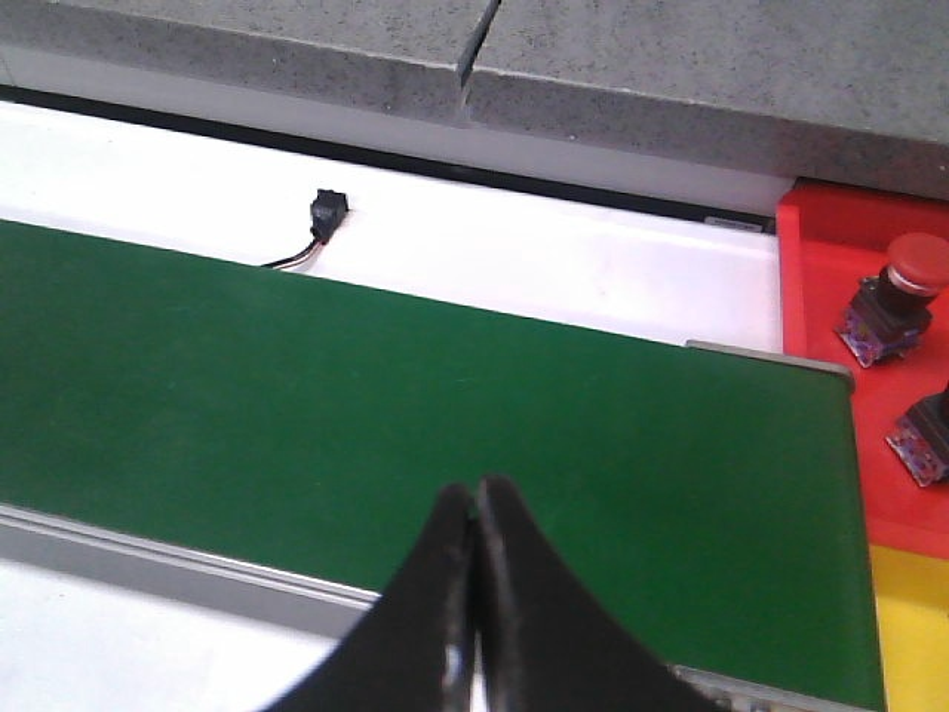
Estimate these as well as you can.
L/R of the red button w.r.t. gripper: right
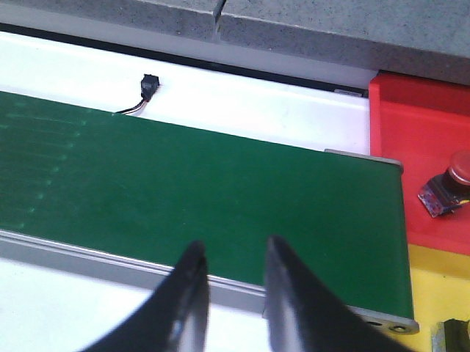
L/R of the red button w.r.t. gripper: right
